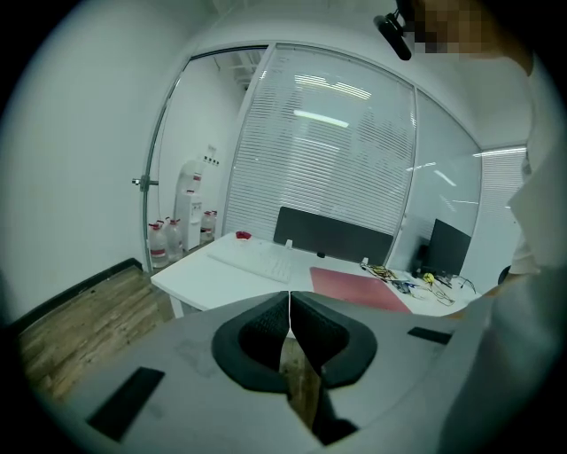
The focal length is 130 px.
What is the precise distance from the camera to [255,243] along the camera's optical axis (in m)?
0.77

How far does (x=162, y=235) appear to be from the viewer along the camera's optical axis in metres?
1.20

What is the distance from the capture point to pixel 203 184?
1963 millimetres

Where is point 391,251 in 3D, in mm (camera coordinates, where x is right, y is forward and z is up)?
(761, 809, -177)

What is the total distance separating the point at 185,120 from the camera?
4.007 feet

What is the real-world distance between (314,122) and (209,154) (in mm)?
1969

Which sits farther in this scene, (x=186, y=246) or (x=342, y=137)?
(x=186, y=246)

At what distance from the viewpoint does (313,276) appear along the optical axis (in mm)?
565

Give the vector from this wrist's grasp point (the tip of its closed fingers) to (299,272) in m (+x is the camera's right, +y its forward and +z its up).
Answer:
(0.056, 0.462, -0.150)

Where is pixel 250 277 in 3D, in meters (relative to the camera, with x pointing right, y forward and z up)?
(-0.125, 0.453, -0.183)

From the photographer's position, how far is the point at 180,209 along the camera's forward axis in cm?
155.6

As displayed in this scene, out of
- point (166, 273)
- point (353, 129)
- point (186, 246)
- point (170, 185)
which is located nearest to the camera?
point (166, 273)

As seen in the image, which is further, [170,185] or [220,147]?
[220,147]

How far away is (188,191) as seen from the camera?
1.55 m

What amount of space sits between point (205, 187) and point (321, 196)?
6.759ft

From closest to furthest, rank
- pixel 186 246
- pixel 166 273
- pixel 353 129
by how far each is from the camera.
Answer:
1. pixel 166 273
2. pixel 353 129
3. pixel 186 246

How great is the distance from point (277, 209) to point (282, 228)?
12.1cm

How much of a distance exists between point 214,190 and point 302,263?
2.31 meters

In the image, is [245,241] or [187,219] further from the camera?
[187,219]

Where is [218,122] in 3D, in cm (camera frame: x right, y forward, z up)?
(-115.0, 181.8, 179.0)

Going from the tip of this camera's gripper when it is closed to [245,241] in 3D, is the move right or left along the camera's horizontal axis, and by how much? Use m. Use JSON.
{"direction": "left", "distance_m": 0.236}

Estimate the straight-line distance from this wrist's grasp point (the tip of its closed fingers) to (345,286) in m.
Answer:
0.54

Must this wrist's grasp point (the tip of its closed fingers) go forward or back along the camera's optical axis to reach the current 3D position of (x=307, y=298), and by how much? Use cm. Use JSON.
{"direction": "back", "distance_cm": 1.9}

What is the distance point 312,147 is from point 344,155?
0.20m

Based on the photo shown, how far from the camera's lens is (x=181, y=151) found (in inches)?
53.53

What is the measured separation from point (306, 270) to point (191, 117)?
2.27 metres

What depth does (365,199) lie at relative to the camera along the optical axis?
2.537 feet
